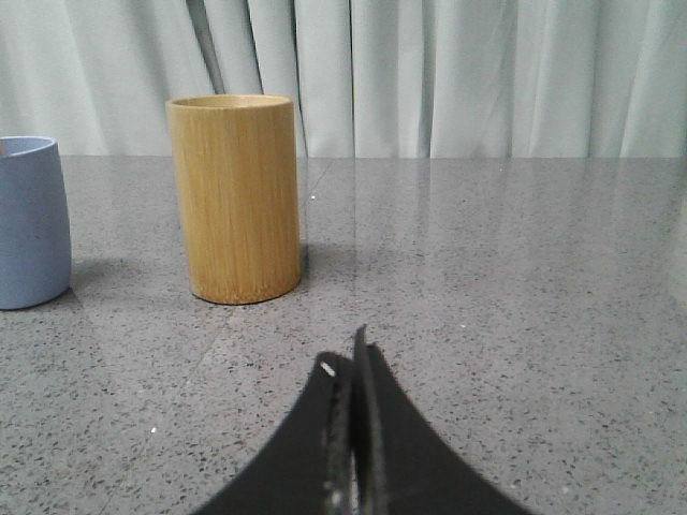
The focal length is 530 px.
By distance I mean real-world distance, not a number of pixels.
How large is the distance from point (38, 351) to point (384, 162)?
520mm

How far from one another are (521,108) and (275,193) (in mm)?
502

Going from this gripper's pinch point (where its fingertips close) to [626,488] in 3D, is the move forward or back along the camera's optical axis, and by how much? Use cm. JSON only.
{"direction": "forward", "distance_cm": 9.1}

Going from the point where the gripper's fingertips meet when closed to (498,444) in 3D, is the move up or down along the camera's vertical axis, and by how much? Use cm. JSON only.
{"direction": "down", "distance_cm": 5.5}

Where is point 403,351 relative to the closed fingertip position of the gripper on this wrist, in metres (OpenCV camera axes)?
(0.033, 0.029, 0.184)

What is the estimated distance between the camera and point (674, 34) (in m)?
0.650

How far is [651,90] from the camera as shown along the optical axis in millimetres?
679

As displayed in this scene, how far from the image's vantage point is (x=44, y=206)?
34.3 cm

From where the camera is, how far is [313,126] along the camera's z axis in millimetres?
761

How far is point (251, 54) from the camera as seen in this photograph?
74.2 centimetres

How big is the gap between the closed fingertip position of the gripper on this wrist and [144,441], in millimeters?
164

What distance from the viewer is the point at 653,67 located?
0.667 m

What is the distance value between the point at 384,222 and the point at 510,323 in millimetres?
203

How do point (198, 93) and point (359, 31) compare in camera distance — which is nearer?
point (359, 31)

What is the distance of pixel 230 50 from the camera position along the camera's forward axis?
2.394 feet

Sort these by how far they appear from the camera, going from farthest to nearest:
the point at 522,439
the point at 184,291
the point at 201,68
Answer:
the point at 201,68
the point at 184,291
the point at 522,439

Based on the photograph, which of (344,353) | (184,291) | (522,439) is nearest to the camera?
(522,439)

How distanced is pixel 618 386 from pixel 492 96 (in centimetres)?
52.7

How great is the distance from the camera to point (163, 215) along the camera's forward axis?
546mm

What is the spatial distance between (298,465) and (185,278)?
0.345 metres

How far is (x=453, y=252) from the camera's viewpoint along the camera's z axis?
1.420ft

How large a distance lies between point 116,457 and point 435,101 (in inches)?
24.25

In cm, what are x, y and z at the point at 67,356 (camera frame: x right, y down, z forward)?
(-15.7, 6.4, 30.6)

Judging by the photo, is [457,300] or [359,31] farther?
[359,31]

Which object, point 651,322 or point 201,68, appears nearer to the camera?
point 651,322

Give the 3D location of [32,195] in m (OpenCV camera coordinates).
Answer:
(-0.192, -0.031, 0.333)

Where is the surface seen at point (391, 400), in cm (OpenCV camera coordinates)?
(0.9, 2.6, 8.9)
